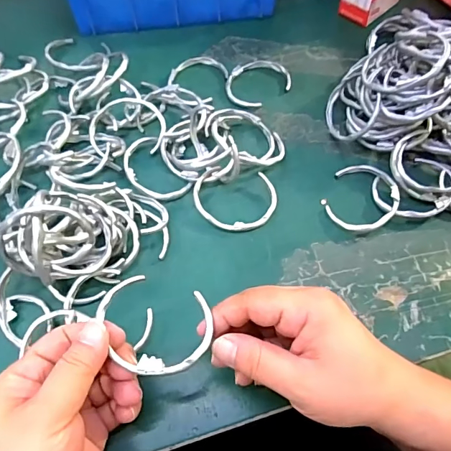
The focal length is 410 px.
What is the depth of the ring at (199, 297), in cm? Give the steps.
Endpoints: (96, 319), (213, 319)
Actual span ~ 6.6 cm
Apparent span = 213 - 96 = 117 px
Depth = focal length * actual span / apparent span = 410 * 6.6 / 117 = 23.1 cm
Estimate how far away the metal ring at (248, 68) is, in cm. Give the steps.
Endpoints: (225, 84), (291, 84)
Actual span ~ 6.7 cm
Apparent span = 291 - 225 = 66 px
Depth = focal length * actual span / apparent span = 410 * 6.7 / 66 = 41.6 cm
